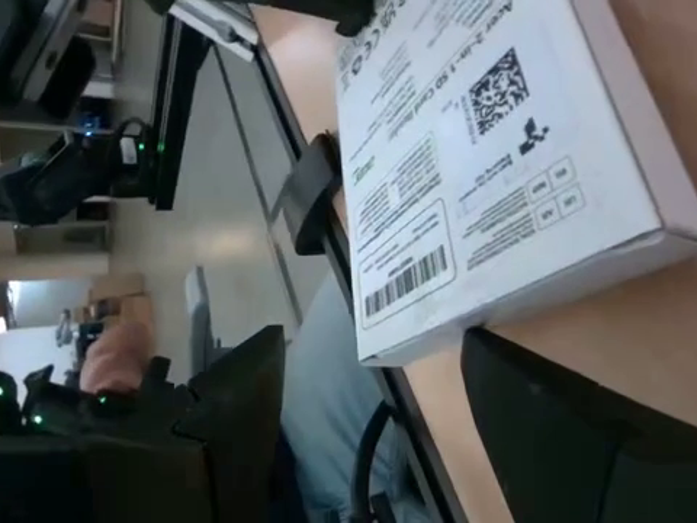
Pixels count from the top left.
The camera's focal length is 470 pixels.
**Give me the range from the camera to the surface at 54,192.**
Looks like 17.3 inches.

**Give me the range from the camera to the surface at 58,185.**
Looks like 17.3 inches.

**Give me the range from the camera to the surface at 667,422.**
Looks like 2.5 inches.

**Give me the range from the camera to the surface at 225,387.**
Looks like 2.8 inches.

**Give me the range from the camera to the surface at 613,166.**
Looks like 3.2 inches.

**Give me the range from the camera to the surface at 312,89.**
Looks like 8.7 inches.

